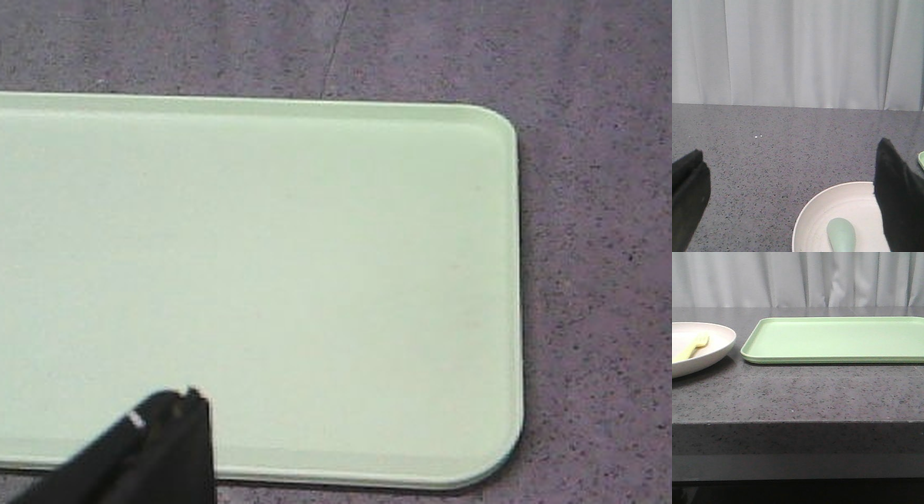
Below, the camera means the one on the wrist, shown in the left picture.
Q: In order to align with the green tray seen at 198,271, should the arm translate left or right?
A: left
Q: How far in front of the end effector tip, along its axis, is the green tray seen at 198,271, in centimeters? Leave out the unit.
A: 28.1
